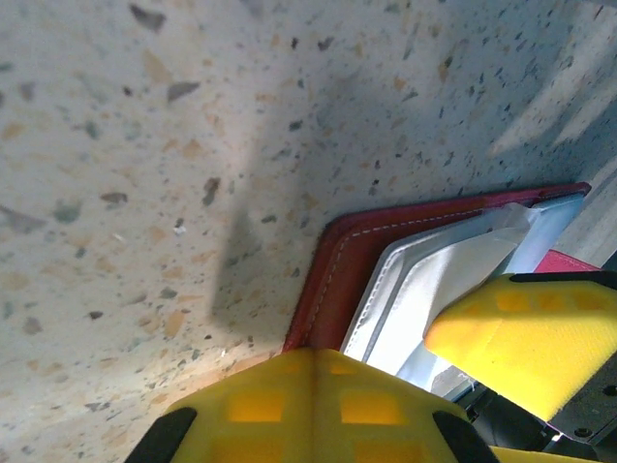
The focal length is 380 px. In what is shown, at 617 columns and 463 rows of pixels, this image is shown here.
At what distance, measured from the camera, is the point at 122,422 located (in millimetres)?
68

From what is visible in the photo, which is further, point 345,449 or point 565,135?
point 565,135

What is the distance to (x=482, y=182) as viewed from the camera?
106 mm

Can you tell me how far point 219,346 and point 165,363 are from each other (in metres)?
0.011

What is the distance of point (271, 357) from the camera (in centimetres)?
8.3

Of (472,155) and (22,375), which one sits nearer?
(22,375)

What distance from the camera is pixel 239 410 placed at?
69 mm

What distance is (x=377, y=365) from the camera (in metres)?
0.116

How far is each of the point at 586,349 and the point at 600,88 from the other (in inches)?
3.32

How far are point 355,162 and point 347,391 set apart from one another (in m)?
0.042

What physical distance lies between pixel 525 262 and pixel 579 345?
5.3cm

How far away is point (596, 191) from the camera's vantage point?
0.694 feet

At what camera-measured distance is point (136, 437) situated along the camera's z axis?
7.3cm

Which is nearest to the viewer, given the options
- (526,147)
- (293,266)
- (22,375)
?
(22,375)

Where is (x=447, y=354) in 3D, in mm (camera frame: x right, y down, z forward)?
(51, 44, 136)

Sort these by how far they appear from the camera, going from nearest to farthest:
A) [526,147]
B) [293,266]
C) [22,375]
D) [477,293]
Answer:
[22,375]
[293,266]
[526,147]
[477,293]

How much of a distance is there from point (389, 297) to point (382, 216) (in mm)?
26

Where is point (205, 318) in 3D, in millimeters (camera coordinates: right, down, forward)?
(-18, 15, 66)

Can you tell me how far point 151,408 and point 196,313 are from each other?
0.078ft

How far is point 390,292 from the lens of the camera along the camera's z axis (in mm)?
94

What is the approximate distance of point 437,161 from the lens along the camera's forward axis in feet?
0.275

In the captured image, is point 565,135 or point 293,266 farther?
point 565,135

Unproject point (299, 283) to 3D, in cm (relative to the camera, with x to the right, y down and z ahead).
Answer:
(-0.2, 1.1, 7.8)
